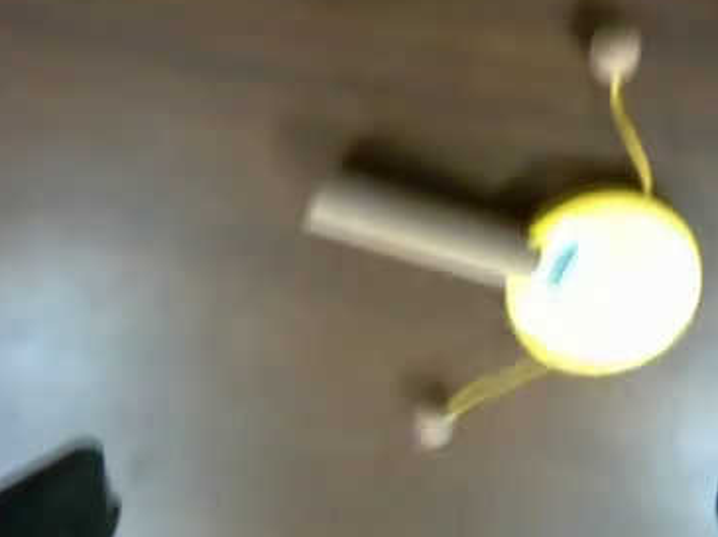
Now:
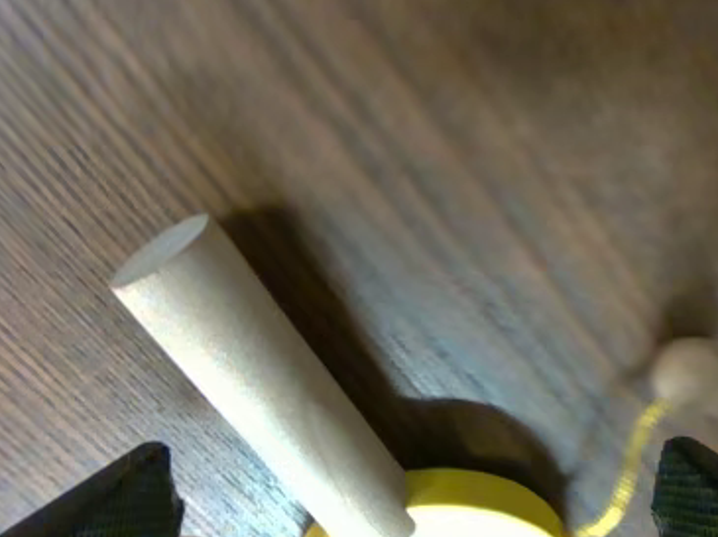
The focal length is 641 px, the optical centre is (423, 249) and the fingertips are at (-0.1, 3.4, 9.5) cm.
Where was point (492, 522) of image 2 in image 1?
[586, 214]
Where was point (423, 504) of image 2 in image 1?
[538, 234]
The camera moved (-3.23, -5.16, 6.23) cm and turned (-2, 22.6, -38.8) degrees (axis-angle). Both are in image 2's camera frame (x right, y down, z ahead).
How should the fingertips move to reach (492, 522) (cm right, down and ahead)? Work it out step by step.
In image 1: (586, 214)
Lens distortion: small
With the camera's turn undone = (586, 214) rotated by (2, -22.6, 38.8) degrees = (341, 219)
Parallax in y = 219 - 522 = -303 px
Pixels from centre = 219 - 249 = -30 px
Depth = (focal length * move down - pixels from centre * move ahead) / parallax = (641 * (-5.16) - (-30) * 6.23) / (-303) = (-3307.56 - (-186.9)) / (-303) = -3120.66 / (-303) = 10.3 cm
Right of the camera = (x - centre x) * depth / focal length = (492 - 423) * 10.3 / 641 = 1.1 cm
Down from the camera = (y - centre y) * depth / focal length = (522 - 249) * 10.3 / 641 = 4.4 cm
Offset = (right, down, depth) - fingertips = (1.1, 4.4, 10.3) - (-0.1, 3.4, 9.5) = (1.2, 1.0, 0.8) cm
If I closed now, would that point be between the fingertips? maybe
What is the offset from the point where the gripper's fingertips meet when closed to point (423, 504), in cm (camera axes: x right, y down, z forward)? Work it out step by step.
In image 1: (538, 234)
Lens distortion: small
With the camera's turn undone = (538, 234) rotated by (2, -22.6, 38.8) degrees = (292, 205)
Parallax in y = 205 - 504 = -299 px
Pixels from centre = 205 - 249 = -44 px
Depth = (focal length * move down - pixels from centre * move ahead) / parallax = (641 * (-5.16) - (-44) * 6.23) / (-299) = (-3307.56 - (-274.12)) / (-299) = -3033.44 / (-299) = 10.1 cm
Right of the camera = (x - centre x) * depth / focal length = (423 - 423) * 10.1 / 641 = 0.0 cm
Down from the camera = (y - centre y) * depth / focal length = (504 - 249) * 10.1 / 641 = 4.0 cm
Offset = (right, down, depth) - fingertips = (0.0, 4.0, 10.1) - (-0.1, 3.4, 9.5) = (0.1, 0.6, 0.6) cm
If I closed now, would that point be between the fingertips? yes
